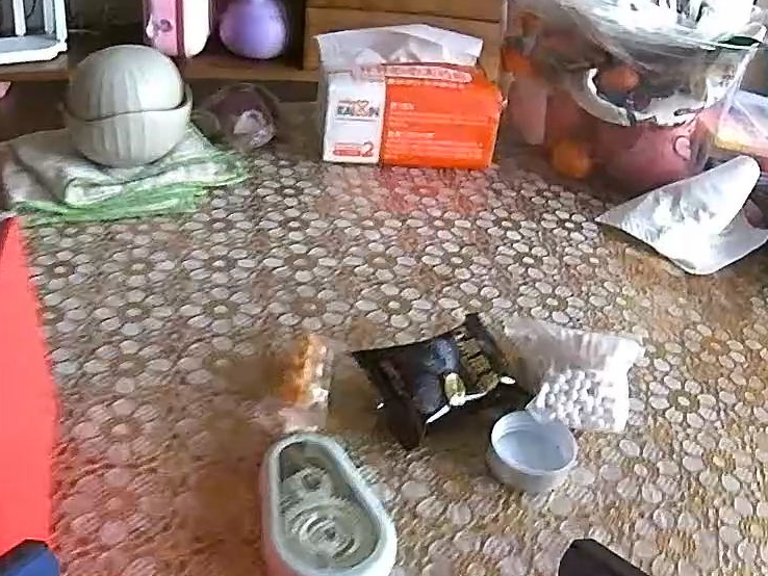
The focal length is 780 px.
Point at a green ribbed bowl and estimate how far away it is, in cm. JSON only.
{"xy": [124, 105], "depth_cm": 50.1}
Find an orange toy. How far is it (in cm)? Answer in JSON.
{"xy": [304, 370], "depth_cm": 37.0}
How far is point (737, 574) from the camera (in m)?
0.307
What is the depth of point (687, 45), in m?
0.497
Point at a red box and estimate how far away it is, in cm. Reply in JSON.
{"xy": [2, 396], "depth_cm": 25.2}
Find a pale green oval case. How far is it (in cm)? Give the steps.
Position in the image: (325, 517)
Edges: (262, 549), (375, 492)
Span in the image = sqrt((375 - 262)^2 + (549 - 492)^2) = 127 px
Physical span ≈ 5.2 cm
Distance = focal length * physical span / span in the image = 780 * 5.2 / 127 = 31.9 cm
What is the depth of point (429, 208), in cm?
53.6
